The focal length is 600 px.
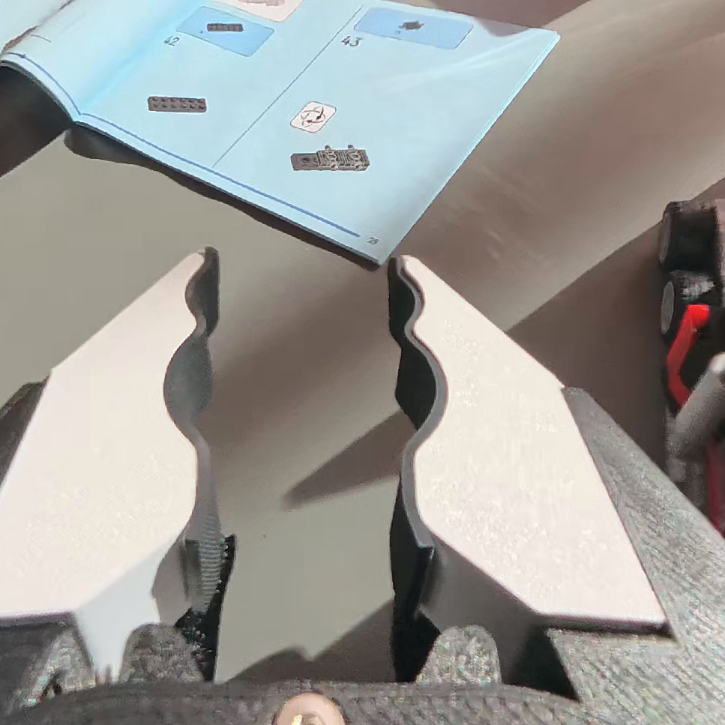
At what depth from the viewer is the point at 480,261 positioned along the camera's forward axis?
0.204 m

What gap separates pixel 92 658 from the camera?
0.214ft

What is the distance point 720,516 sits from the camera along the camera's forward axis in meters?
0.121

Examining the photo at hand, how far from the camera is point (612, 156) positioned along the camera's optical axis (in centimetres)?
21.1

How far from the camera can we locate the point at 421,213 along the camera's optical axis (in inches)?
8.55

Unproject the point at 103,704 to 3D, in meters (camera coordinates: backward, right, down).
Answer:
(-0.052, -0.023, 0.029)

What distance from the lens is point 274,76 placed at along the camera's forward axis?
0.885 feet

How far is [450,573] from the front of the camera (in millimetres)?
72

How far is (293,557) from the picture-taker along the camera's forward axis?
173 millimetres

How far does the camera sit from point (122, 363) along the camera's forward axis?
94 millimetres
